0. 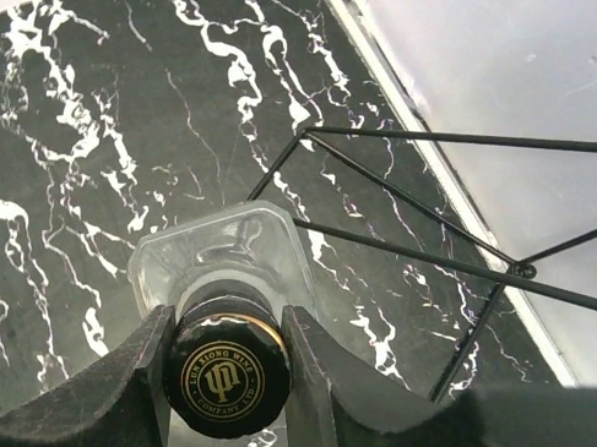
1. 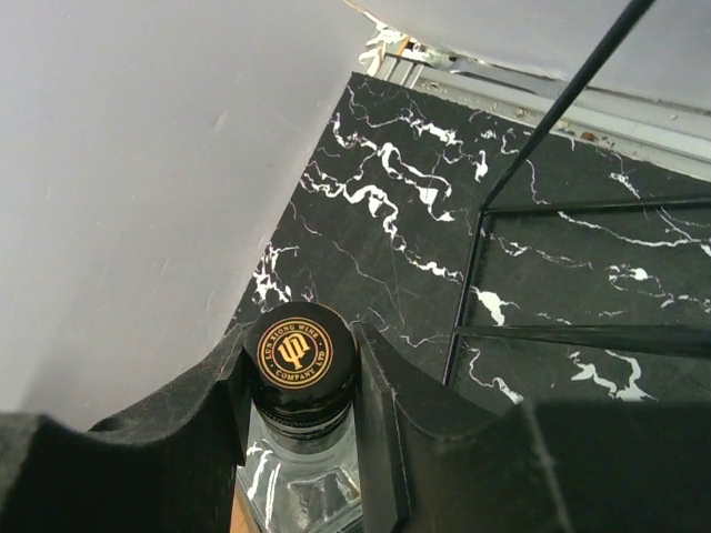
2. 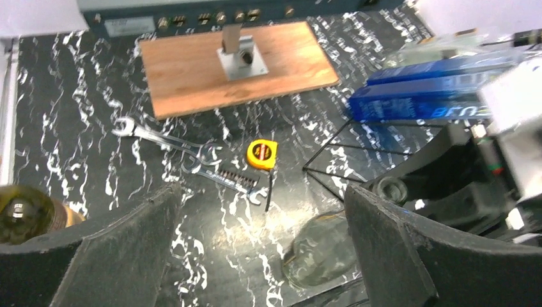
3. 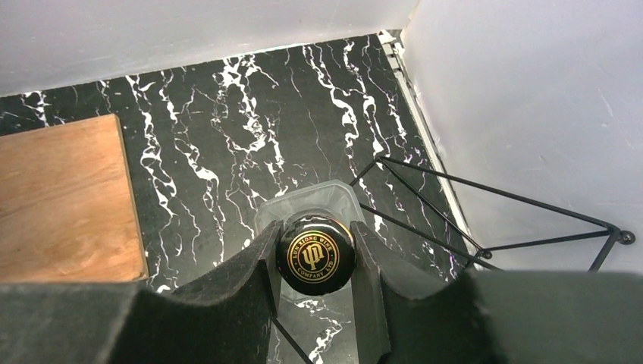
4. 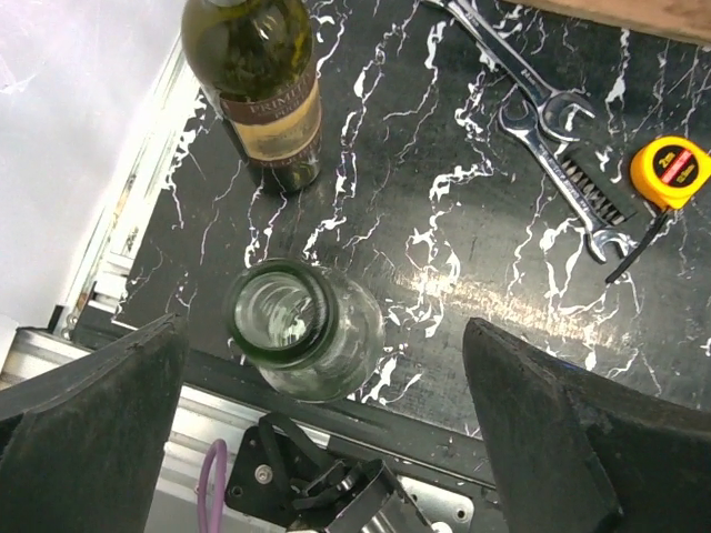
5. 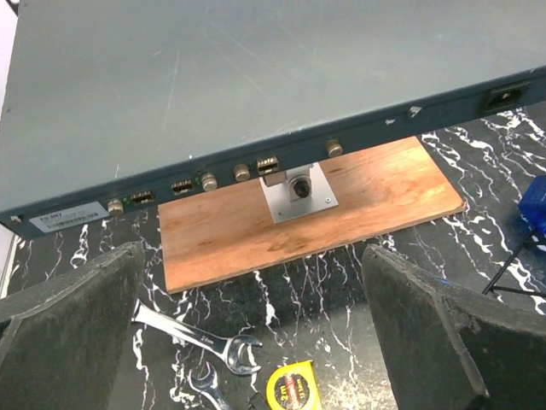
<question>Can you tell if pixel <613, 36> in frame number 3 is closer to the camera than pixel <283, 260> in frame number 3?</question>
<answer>No</answer>
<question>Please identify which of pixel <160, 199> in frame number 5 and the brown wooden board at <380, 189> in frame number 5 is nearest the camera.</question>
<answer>Between pixel <160, 199> in frame number 5 and the brown wooden board at <380, 189> in frame number 5, the one that comes first in depth is pixel <160, 199> in frame number 5.</answer>
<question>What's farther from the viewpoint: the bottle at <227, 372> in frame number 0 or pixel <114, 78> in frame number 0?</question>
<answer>Between the bottle at <227, 372> in frame number 0 and pixel <114, 78> in frame number 0, the greater distance from the camera belongs to pixel <114, 78> in frame number 0.</answer>
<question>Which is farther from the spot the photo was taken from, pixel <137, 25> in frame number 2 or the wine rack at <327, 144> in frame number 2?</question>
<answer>Between the wine rack at <327, 144> in frame number 2 and pixel <137, 25> in frame number 2, the one that lies farther from the camera is the wine rack at <327, 144> in frame number 2.</answer>
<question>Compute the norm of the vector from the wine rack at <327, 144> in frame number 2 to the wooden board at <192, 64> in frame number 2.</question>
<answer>The distance separating the wine rack at <327, 144> in frame number 2 and the wooden board at <192, 64> in frame number 2 is roughly 14.1 inches.</answer>
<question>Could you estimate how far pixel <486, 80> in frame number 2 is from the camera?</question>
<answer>In camera coordinates, pixel <486, 80> in frame number 2 has a depth of 18.3 inches.</answer>
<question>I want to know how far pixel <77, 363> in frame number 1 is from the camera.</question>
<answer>Relative to the camera, pixel <77, 363> in frame number 1 sits at a depth of 20.8 inches.</answer>
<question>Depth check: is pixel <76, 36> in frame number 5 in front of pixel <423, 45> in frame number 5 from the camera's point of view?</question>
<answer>No</answer>
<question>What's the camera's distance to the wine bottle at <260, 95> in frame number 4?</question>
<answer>From the look of it, the wine bottle at <260, 95> in frame number 4 is 10.7 inches from the camera.</answer>
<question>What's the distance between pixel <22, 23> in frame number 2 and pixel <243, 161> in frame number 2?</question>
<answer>Measured in 3D, the distance from pixel <22, 23> in frame number 2 to pixel <243, 161> in frame number 2 is 23.1 inches.</answer>
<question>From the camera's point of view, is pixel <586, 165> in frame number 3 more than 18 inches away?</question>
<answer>No</answer>
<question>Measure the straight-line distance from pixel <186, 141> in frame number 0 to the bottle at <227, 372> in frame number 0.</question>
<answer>The distance of pixel <186, 141> in frame number 0 from the bottle at <227, 372> in frame number 0 is about 13.2 inches.</answer>
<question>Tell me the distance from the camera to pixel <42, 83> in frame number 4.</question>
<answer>From the look of it, pixel <42, 83> in frame number 4 is 13.8 inches from the camera.</answer>
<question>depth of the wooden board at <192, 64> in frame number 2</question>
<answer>From the look of it, the wooden board at <192, 64> in frame number 2 is 25.1 inches from the camera.</answer>
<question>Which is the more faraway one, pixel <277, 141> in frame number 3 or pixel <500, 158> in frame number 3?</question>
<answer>Given pixel <277, 141> in frame number 3 and pixel <500, 158> in frame number 3, the farther one from the lens is pixel <277, 141> in frame number 3.</answer>
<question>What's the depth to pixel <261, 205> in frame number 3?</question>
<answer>The distance from the camera to pixel <261, 205> in frame number 3 is 16.9 inches.</answer>
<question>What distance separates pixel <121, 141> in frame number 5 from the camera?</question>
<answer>The scene depth at pixel <121, 141> in frame number 5 is 9.9 inches.</answer>
